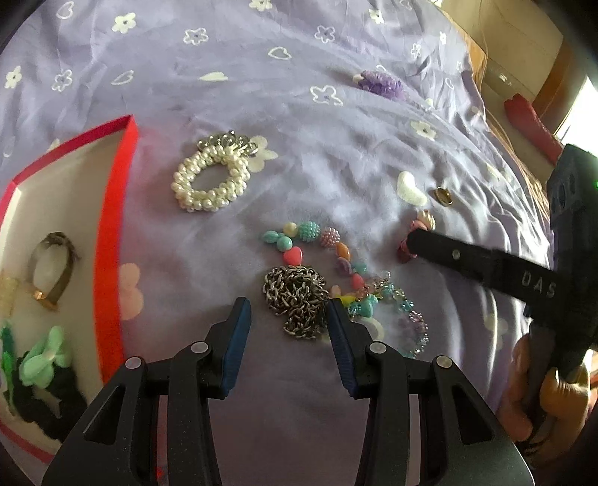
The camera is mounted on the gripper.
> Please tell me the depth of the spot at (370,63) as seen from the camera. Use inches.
Depth: 13.8in.
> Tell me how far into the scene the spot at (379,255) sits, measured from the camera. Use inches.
6.0in, roughly.
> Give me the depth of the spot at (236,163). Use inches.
6.4in, roughly.
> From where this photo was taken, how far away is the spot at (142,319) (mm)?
Estimated at 108mm.
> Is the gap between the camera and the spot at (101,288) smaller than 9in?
yep
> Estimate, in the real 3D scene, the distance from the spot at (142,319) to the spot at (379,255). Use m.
That's roughly 0.158m.
